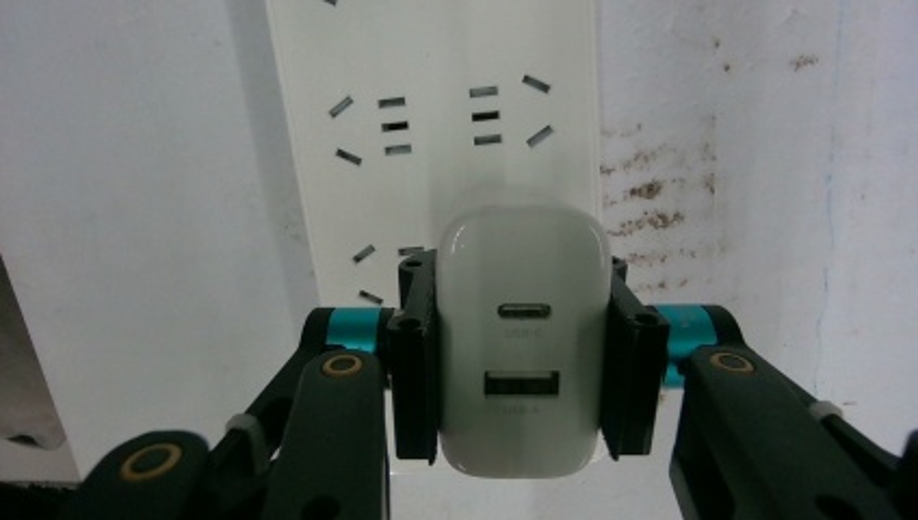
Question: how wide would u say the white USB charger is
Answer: 1.2 in

